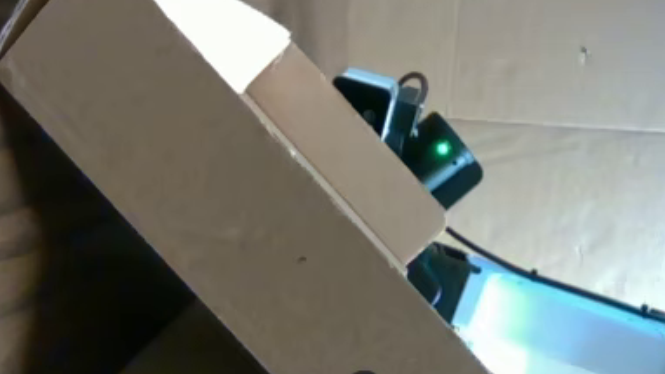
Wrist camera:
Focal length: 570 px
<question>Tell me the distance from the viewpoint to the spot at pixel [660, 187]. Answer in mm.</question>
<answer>Its depth is about 930 mm.</answer>
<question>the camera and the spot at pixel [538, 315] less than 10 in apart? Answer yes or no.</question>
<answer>No.</answer>
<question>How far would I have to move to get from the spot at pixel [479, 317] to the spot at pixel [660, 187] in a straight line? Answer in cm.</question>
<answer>Close to 64.1 cm.</answer>
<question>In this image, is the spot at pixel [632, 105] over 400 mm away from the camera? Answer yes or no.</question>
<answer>Yes.</answer>
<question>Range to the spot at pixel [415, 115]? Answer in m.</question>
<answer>0.392 m or so.</answer>
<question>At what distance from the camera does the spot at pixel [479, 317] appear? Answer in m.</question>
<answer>About 0.455 m from the camera.</answer>
